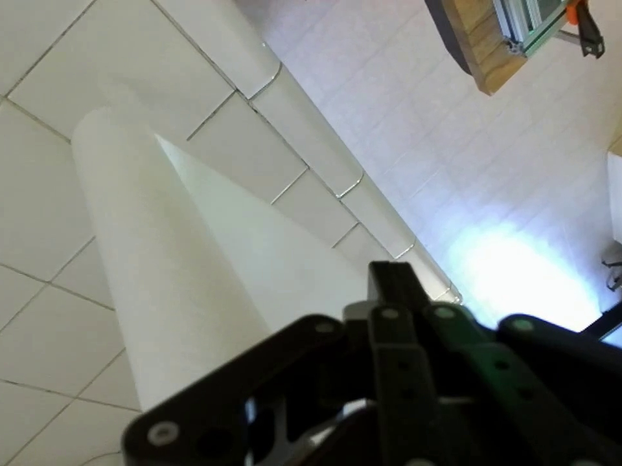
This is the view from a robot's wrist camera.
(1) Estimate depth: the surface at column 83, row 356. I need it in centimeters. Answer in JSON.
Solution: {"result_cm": 45.5}
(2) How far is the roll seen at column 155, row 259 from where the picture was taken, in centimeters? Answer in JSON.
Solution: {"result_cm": 20.5}
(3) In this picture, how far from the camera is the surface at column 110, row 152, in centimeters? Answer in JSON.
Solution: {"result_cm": 27.7}
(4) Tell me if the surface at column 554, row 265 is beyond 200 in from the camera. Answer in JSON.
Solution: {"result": false}
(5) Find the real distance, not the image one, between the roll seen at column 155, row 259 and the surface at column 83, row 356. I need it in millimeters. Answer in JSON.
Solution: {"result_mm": 312}
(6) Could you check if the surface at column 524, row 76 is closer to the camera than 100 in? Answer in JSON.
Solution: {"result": true}
